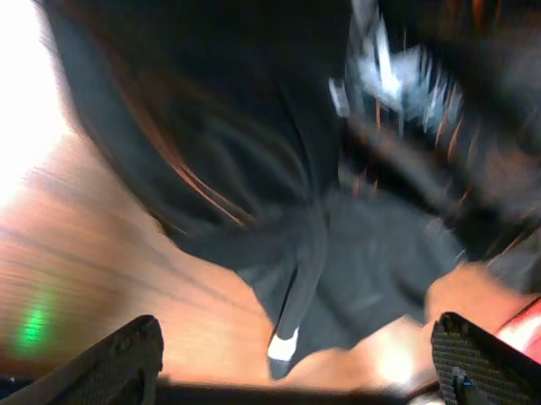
In the comparison between the spot at pixel (149, 254) and the spot at pixel (256, 377), the closer to the camera is the spot at pixel (149, 254).
Comparing how far the spot at pixel (89, 87) and the spot at pixel (241, 264) are from the camera, the nearer is the spot at pixel (89, 87).
Between the spot at pixel (5, 324) and the spot at pixel (429, 303), the one lying at greater depth is the spot at pixel (429, 303).
From the spot at pixel (256, 377) to the spot at pixel (89, 87) it is 32.4cm.
